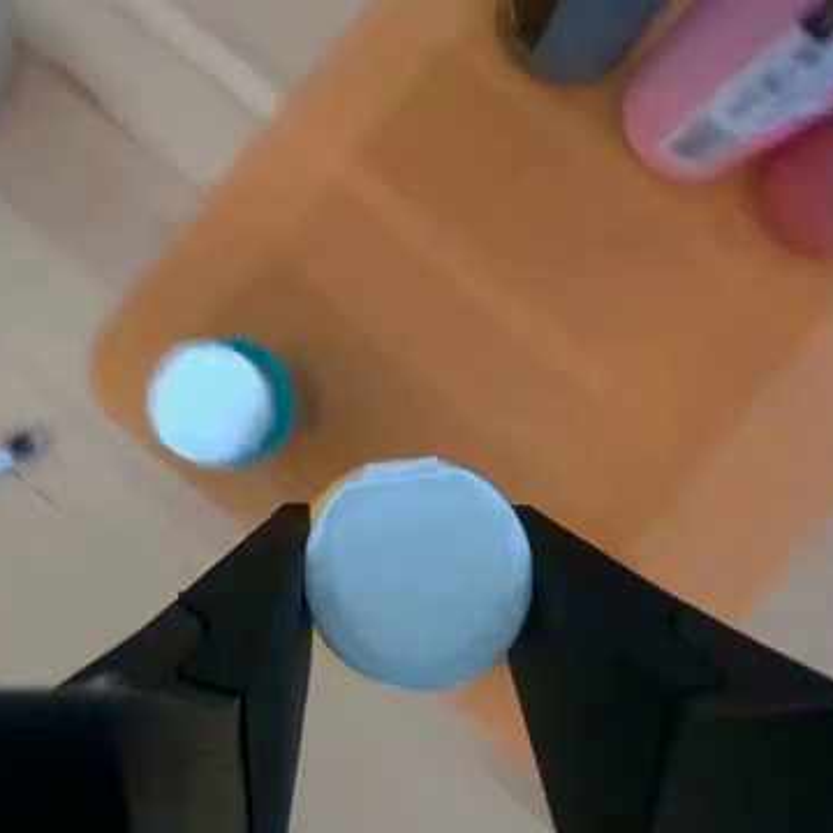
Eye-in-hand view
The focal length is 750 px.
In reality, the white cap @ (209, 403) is 29 mm wide.
